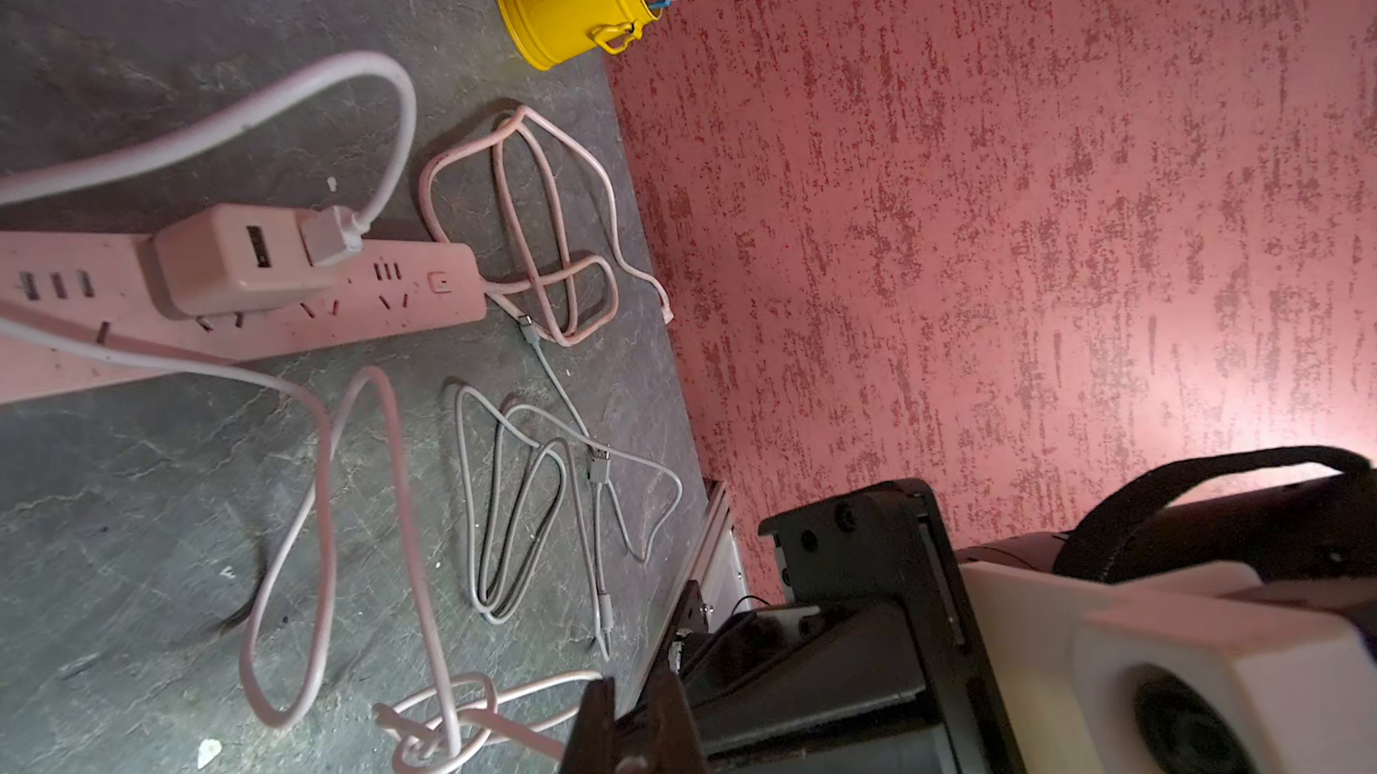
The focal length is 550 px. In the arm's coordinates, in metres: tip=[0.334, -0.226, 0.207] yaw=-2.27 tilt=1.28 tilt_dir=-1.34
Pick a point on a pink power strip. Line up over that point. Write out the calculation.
Pink power strip: at (67, 281)
Going straight down, the gripper lands at: (80, 676)
Gap right in the picture ~ -0.046 m
Gap up in the picture ~ 0.103 m
Picture right, in the arm's axes = (cos(yaw), sin(yaw)) = (cos(-2.27), sin(-2.27)) = (-0.644, -0.765)
Picture up, in the arm's axes = (-sin(yaw), cos(yaw)) = (0.765, -0.644)
Move = gap right * picture right + gap up * picture up = -0.046 * (-0.644, -0.765) + 0.103 * (0.765, -0.644) = (0.108, -0.031) m
Target = tip + move = (0.334, -0.226) + (0.108, -0.031) = (0.442, -0.257) m
Length of the move = sqrt(0.108**2 + (-0.031)**2) = 0.112 m
Lined up before the move (within 0.02 m)? 0.112 >= 0.02, so no
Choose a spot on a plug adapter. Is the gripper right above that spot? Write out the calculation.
Plug adapter: at (236, 264)
Going straight down, the gripper lands at: (80, 676)
Gap right in the picture ~ -0.025 m (as if seen from straight overhead; perspective puts the point's pixel right of the landing spot)
Gap up in the picture ~ 0.109 m
Picture right, in the arm's axes = (cos(yaw), sin(yaw)) = (cos(-2.27), sin(-2.27)) = (-0.644, -0.765)
Picture up, in the arm's axes = (-sin(yaw), cos(yaw)) = (0.765, -0.644)
Move = gap right * picture right + gap up * picture up = -0.025 * (-0.644, -0.765) + 0.109 * (0.765, -0.644) = (0.099, -0.051) m
Target = tip + move = (0.334, -0.226) + (0.099, -0.051) = (0.433, -0.277) m
Length of the move = sqrt(0.099**2 + (-0.051)**2) = 0.111 m
Lined up (within 0.02 m)? 0.111 >= 0.02, so no
